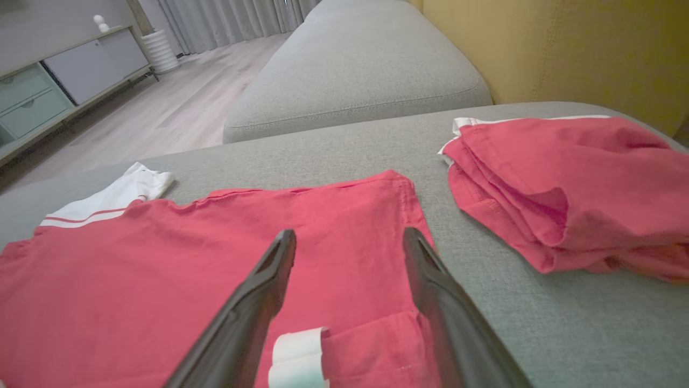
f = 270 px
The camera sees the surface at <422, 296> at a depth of 84mm.
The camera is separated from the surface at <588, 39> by 346mm.
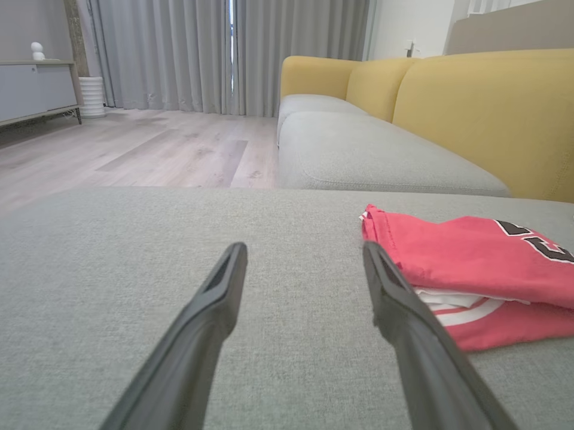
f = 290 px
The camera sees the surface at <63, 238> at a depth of 311mm.
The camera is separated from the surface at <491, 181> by 701mm.
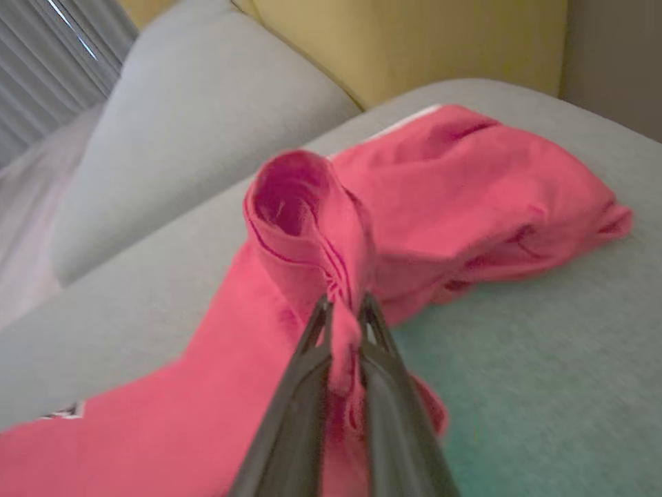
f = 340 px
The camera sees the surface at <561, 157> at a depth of 190mm.
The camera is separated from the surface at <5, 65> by 2726mm.
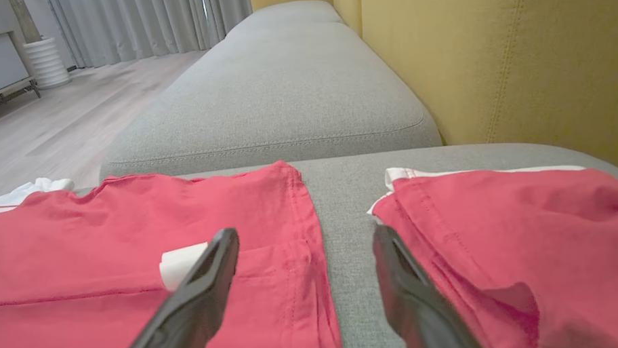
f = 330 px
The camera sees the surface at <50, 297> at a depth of 177mm.
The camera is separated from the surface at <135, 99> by 2102mm.
